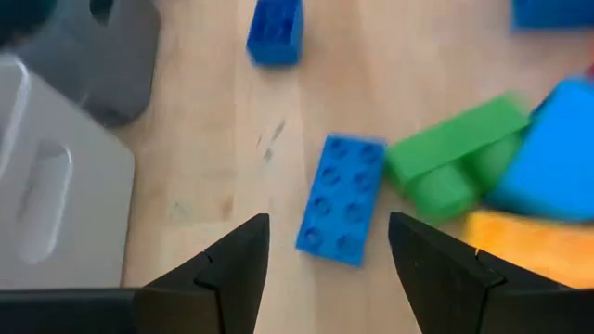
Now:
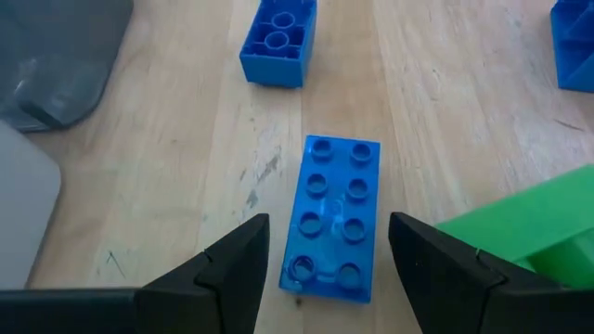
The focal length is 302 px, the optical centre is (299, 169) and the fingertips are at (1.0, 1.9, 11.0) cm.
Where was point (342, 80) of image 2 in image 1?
[329, 53]
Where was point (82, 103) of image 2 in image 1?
[138, 102]
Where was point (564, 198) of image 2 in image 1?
[488, 117]
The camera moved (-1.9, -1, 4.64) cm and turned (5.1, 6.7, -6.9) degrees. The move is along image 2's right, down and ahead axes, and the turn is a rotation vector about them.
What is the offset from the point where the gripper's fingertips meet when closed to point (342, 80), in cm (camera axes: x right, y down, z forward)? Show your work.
In image 1: (329, 53)
Lens distortion: small
Corrected for the turn = (329, 53) rotated by (-5.1, -6.7, 6.9) degrees = (305, 86)
Parallax in x = 305 - 342 = -37 px
Pixels from centre = 305 - 299 = 6 px
Depth = (focal length · move right - pixels from centre · move ahead) / parallax = (302 · (-1.9) - 6 · 4.64) / (-37) = (-573.8 - 27.84) / (-37) = -601.64 / (-37) = 16.3 cm
Right of the camera = (x - centre x) · depth / focal length = (342 - 299) · 16.3 / 302 = 2.3 cm
Down from the camera = (y - centre y) · depth / focal length = (80 - 169) · 16.3 / 302 = -4.8 cm
From the fingertips = (right, down, depth) - fingertips = (2.3, -4.8, 16.3) - (1.0, 1.9, 11.0) = (1.3, -6.7, 5.3) cm
Would closing now pinch that exact spot? no
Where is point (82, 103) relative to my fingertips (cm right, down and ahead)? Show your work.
In image 1: (138, 102)
Lens distortion: small
Corrected for the turn = (138, 102) rotated by (-5.1, -6.7, 6.9) degrees = (102, 104)
Parallax in x = 102 - 82 = 20 px
Pixels from centre = 102 - 299 = -197 px
Depth = (focal length · move right - pixels from centre · move ahead) / parallax = (302 · (-1.9) - (-197) · 4.64) / 20 = (-573.8 - (-914.08)) / 20 = 340.28 / 20 = 17.0 cm
Right of the camera ≈ -12.4 cm
Down from the camera ≈ -3.8 cm
From the fingertips = (right, down, depth) - fingertips = (-12.4, -3.8, 17.0) - (1.0, 1.9, 11.0) = (-13.4, -5.7, 6.0) cm
Would closing now pinch that exact spot? no
